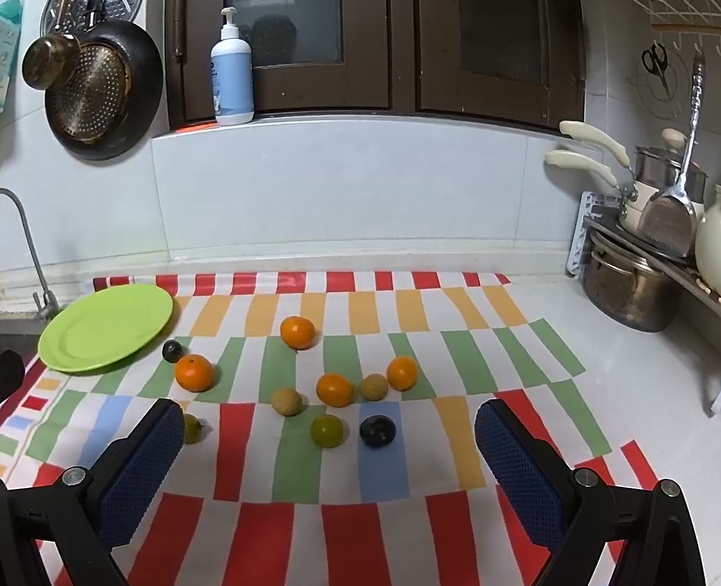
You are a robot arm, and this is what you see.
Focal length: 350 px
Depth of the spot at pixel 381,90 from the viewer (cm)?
about 50.3 centimetres
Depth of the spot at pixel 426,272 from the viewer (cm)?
about 56.8 centimetres
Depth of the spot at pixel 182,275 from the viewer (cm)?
about 52.1 centimetres
